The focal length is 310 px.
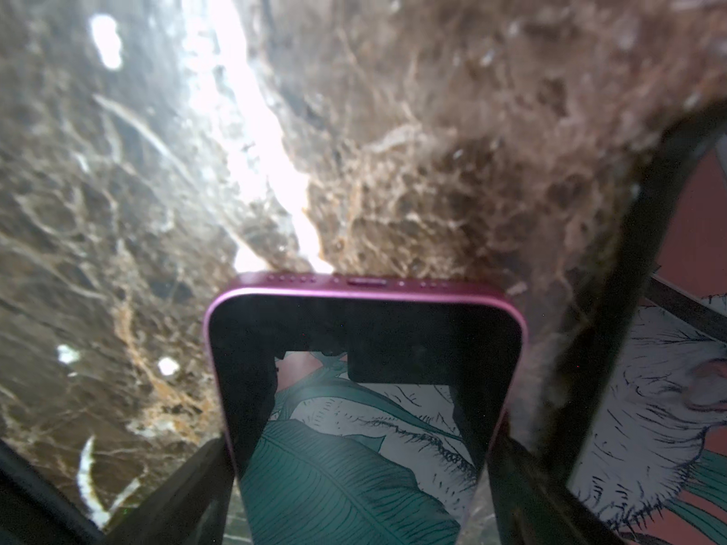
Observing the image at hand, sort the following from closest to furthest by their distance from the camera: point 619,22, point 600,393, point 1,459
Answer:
point 619,22 → point 600,393 → point 1,459

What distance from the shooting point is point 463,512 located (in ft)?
0.33

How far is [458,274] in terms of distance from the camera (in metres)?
0.07

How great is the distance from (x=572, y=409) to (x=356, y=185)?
0.08m

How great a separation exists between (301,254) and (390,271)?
0.064ft

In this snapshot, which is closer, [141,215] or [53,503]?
[141,215]

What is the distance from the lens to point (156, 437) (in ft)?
0.31

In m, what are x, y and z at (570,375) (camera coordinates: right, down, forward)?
(0.054, 0.025, 0.080)

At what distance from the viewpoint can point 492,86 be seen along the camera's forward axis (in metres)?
0.05

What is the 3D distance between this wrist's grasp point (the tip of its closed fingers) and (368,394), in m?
0.03

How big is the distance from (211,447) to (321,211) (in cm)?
7.0

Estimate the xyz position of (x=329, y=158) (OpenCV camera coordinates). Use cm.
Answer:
(-0.6, -2.0, 5.7)

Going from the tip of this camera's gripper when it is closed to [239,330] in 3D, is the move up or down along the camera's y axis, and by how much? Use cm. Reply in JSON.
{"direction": "up", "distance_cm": 4.1}

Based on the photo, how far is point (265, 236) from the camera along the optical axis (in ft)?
0.21

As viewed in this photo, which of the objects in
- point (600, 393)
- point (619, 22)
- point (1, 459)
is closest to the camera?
point (619, 22)

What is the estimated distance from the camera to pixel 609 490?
9.3 centimetres

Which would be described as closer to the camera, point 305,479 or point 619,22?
point 619,22

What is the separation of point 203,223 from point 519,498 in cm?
9.6

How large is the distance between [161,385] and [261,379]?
33mm

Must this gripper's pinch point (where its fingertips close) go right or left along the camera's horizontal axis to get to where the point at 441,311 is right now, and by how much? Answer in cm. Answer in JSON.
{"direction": "right", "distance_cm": 1.8}

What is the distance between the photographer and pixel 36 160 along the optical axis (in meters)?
0.06

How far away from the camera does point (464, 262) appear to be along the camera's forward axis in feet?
0.22

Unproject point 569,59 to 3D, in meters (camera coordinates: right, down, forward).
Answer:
(0.033, -0.032, 0.050)

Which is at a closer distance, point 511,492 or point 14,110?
point 14,110

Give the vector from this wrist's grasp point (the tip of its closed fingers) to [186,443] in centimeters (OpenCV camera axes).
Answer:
(-5.5, -0.2, 0.1)

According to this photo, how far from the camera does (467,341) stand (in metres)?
0.07
